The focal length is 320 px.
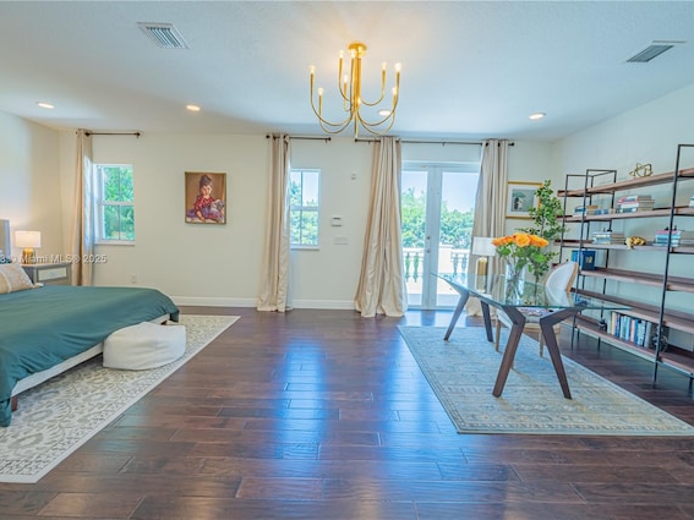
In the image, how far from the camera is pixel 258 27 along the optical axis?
2.25 m

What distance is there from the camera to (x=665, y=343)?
9.58 ft

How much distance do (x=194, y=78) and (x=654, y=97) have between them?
4.54 metres

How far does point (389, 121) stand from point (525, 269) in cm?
298

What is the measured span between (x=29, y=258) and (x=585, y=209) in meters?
6.89

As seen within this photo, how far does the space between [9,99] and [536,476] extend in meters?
5.97

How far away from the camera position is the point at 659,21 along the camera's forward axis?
2.13 metres

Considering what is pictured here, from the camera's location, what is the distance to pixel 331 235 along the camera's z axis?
16.6 feet

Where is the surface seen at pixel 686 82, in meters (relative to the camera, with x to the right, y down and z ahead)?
(3.05, -1.60, 2.98)

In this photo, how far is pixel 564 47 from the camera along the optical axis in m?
2.43

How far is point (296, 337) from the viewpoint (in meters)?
3.66

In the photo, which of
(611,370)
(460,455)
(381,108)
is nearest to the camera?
(460,455)

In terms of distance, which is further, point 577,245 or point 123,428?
point 577,245

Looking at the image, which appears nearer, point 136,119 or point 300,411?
point 300,411

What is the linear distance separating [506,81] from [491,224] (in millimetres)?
2292

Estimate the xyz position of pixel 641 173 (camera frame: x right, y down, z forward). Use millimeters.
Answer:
(3115, -919, 3492)

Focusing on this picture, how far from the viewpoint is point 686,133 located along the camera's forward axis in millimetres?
3065

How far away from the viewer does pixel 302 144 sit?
16.2ft

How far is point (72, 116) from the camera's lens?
165 inches

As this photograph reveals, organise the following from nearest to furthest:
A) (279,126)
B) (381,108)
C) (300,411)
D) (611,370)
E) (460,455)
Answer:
(460,455) < (300,411) < (611,370) < (381,108) < (279,126)

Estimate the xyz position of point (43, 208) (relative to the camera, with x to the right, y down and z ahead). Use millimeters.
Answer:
(-4426, -749, 4656)

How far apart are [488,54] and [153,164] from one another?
186 inches
